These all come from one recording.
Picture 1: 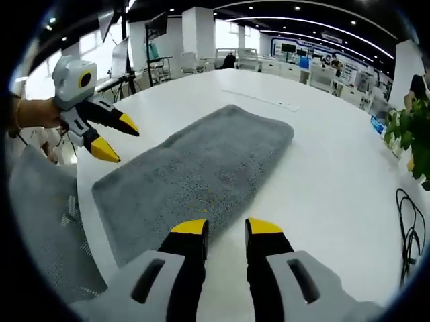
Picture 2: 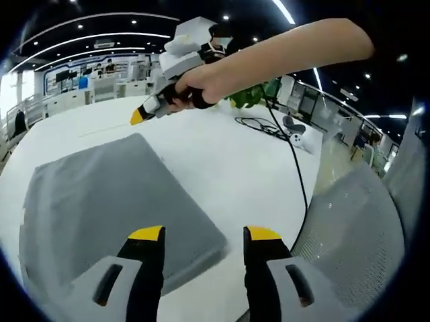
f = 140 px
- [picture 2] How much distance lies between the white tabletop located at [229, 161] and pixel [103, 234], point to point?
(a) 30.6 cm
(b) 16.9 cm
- a
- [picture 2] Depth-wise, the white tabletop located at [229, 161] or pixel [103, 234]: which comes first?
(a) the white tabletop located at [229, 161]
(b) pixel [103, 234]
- b
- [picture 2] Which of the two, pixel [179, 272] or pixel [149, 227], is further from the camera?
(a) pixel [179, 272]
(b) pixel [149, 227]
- b
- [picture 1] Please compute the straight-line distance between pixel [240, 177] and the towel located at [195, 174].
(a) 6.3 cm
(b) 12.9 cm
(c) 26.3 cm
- a
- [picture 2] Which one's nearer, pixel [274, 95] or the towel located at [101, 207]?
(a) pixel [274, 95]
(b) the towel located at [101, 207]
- b
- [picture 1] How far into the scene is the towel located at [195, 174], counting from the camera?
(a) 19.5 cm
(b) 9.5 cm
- a
